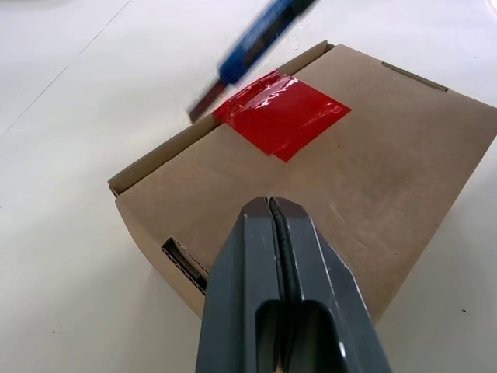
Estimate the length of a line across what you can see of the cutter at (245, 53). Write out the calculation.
Physical size ≈ 1.2 cm
Endpoints: (235, 43), (255, 62)
Apparent size = √((255 − 235)² + (62 − 43)²) = 28 px
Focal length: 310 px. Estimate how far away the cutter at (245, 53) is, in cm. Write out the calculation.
Distance from the camera = focal length × physical size / apparent size = 310 × 1.2 / 28 = 13.3 cm
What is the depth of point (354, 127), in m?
0.134
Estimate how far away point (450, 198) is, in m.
0.113
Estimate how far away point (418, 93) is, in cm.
14.8
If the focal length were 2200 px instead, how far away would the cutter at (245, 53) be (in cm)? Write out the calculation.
Distance from the camera = focal length × physical size / apparent size = 2200 × 1.2 / 28 = 94.3 cm
